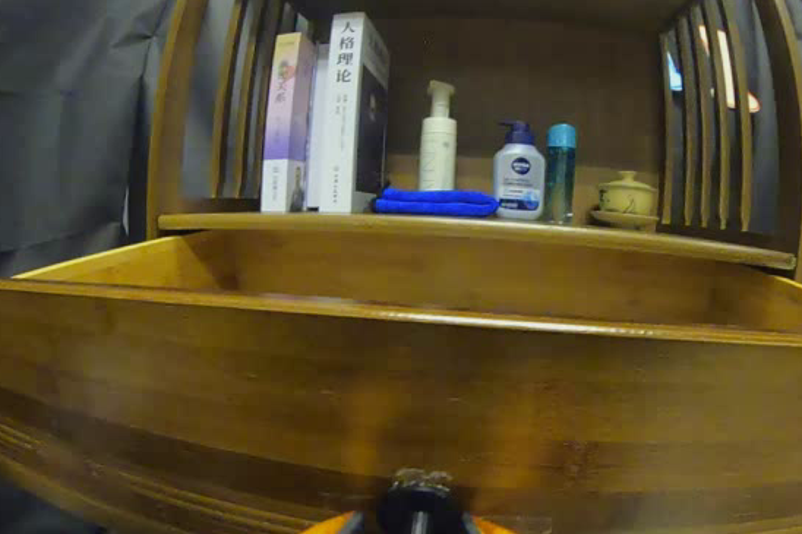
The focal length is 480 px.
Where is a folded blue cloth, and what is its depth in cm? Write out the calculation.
Pixel: (435, 198)
Endpoints: (375, 201), (498, 205)
Size in pixels = sqrt((498 - 375)^2 + (205 - 201)^2) = 123 px
Actual size: about 13.3 cm
Distance from the camera = focal length * actual size / size in pixels = 480 * 13.3 / 123 = 51.9 cm
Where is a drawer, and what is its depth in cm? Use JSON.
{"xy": [470, 414], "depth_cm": 14.1}
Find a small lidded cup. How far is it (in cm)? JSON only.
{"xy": [627, 198], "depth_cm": 52.9}
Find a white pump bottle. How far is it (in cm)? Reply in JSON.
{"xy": [438, 136], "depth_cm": 53.3}
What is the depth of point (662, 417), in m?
0.13
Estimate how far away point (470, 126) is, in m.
0.62
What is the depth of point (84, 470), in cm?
18.0
